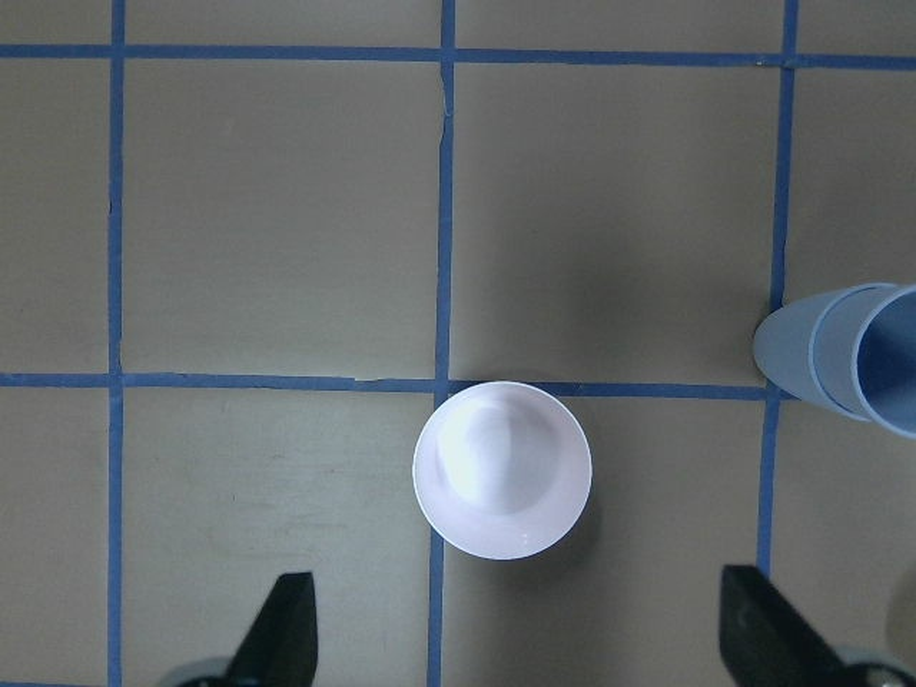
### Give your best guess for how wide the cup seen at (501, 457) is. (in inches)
Approx. 4.7 in.

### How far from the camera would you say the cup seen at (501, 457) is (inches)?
Approx. 19.1 in.

